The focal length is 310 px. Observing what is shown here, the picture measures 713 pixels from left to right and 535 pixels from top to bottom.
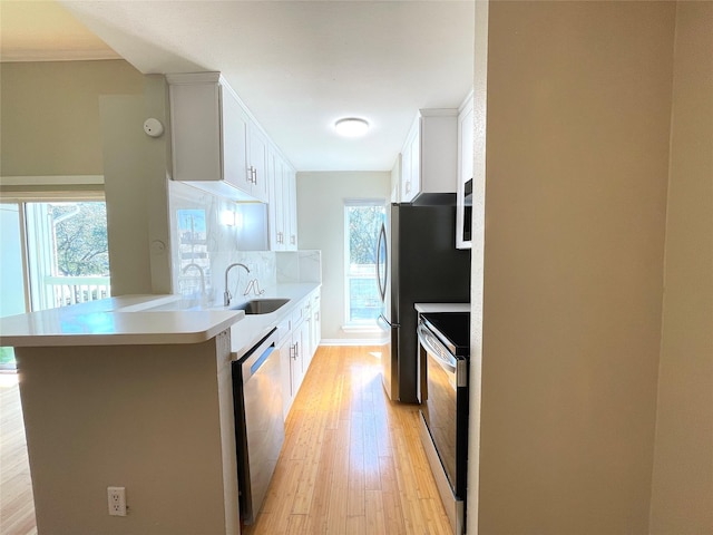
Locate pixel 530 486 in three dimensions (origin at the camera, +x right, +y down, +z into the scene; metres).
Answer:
(0.65, 0.82, 1.15)

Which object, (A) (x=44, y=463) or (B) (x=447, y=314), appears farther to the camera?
(B) (x=447, y=314)

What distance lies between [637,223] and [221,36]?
1.91 m

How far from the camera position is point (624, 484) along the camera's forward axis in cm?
114

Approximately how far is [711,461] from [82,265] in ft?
14.8

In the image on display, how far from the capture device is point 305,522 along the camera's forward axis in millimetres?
1514

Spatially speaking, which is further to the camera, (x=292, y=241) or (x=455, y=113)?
(x=292, y=241)

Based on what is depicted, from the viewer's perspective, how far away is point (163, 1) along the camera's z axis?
125 cm

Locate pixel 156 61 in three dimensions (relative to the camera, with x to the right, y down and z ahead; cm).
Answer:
(-108, -111, 166)

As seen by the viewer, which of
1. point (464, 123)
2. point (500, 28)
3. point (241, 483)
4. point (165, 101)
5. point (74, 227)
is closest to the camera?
point (500, 28)

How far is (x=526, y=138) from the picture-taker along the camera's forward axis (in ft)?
3.49

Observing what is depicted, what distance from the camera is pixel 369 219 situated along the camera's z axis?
4.32 meters

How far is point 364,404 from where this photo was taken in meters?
2.69

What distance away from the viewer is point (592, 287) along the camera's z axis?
109 cm

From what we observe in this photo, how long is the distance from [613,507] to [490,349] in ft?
2.53

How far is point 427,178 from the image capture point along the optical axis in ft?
7.68

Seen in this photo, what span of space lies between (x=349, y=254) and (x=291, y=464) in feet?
9.15

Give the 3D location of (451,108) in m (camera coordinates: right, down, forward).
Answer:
(0.70, -1.17, 2.27)

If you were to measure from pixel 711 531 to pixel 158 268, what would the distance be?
2.62m

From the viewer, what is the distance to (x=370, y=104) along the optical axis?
219cm

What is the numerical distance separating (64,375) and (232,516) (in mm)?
869

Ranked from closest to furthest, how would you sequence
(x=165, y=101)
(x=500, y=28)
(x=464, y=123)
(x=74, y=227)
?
(x=500, y=28)
(x=165, y=101)
(x=464, y=123)
(x=74, y=227)
